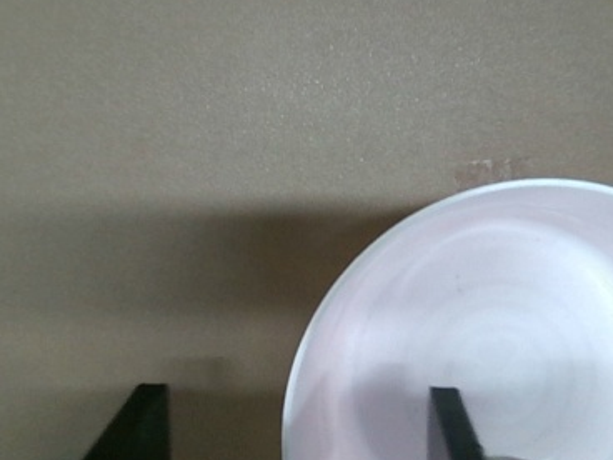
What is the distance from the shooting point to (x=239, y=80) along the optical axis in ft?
0.612

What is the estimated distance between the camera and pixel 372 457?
19.0 cm

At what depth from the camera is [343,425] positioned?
0.185m

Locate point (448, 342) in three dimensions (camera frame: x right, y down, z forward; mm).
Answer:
(41, 32, 189)

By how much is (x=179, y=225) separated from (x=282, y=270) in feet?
0.108

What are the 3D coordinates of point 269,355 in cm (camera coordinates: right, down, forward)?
(-1.1, 3.6, 19.4)

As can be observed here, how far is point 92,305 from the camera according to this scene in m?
0.194

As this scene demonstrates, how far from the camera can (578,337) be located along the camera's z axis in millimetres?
188

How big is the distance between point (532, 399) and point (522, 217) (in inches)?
2.17

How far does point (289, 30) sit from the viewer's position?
185 mm

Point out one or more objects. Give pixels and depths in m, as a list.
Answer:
- pink bowl [550,347]: 0.188 m

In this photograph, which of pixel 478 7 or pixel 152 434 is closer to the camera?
pixel 152 434

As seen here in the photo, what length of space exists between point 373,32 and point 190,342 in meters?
0.105

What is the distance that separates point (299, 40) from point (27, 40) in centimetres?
7.9

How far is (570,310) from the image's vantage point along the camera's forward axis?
187 millimetres

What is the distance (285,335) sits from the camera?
19.4 cm

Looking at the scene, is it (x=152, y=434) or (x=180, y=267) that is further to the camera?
(x=180, y=267)
